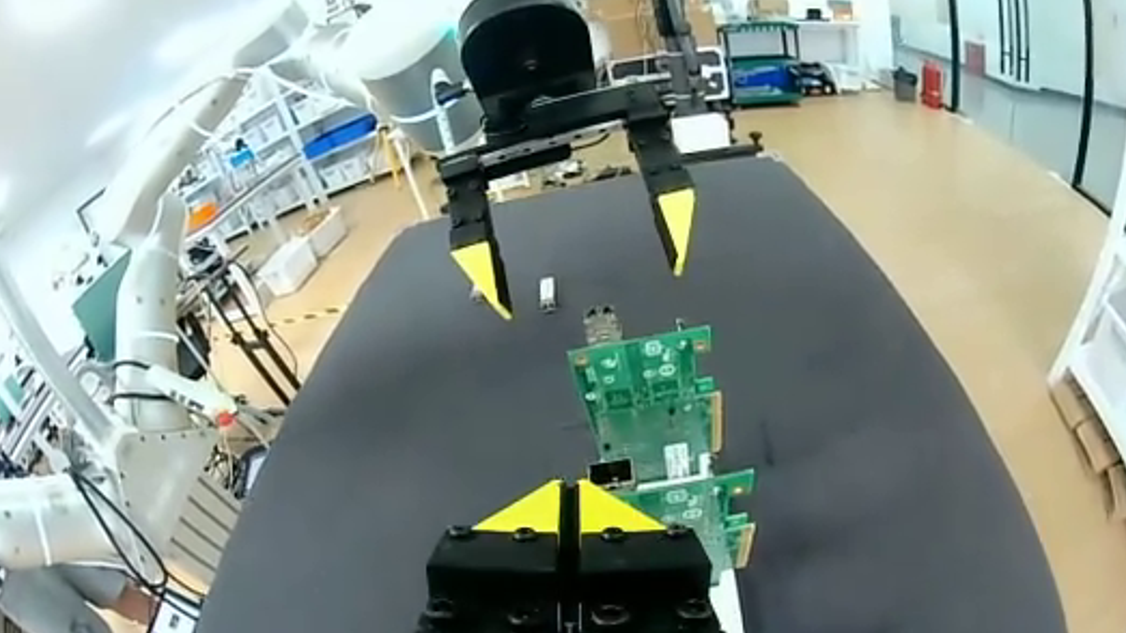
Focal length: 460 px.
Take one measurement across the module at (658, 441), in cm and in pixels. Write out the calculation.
Real size ~ 7.1 cm
Endpoints: (597, 453), (722, 430)
Size in pixels = sqrt((722 - 597)**2 + (453 - 430)**2) = 127 px
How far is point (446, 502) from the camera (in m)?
0.322
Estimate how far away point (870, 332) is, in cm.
35.2
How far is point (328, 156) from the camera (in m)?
3.860
